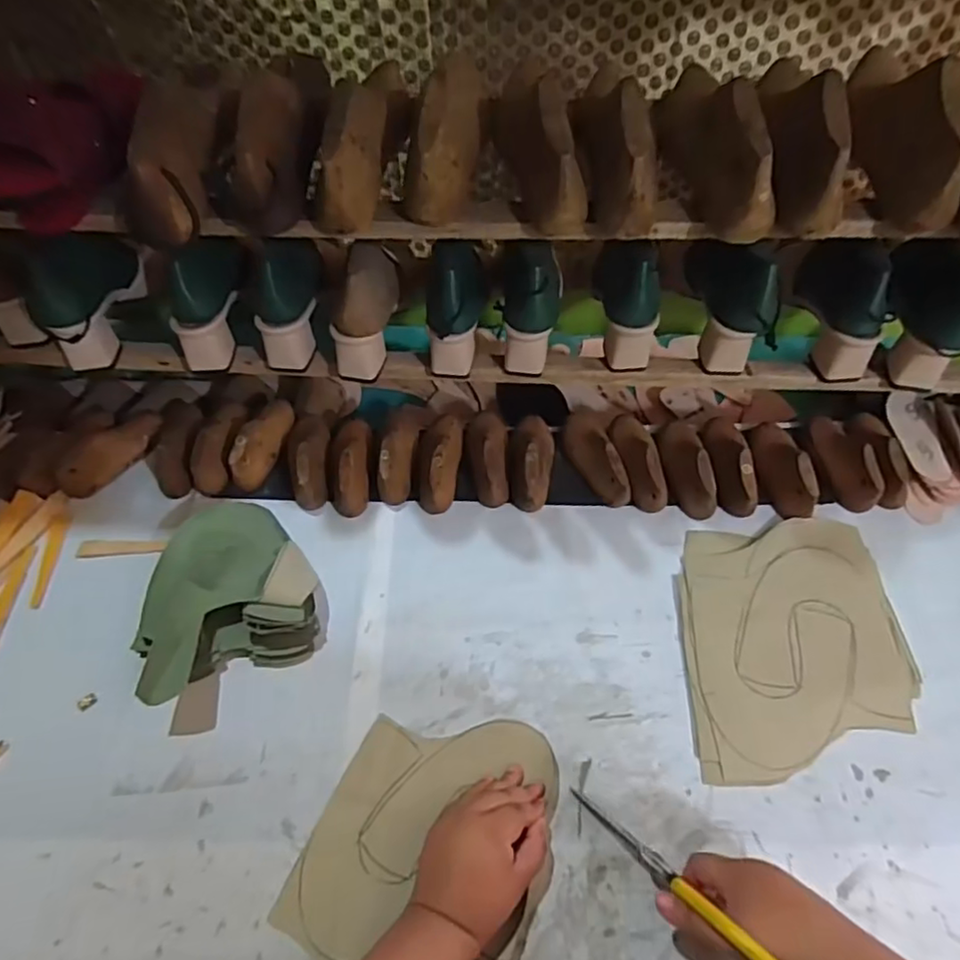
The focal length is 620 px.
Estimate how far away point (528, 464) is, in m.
0.717
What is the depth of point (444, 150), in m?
0.532
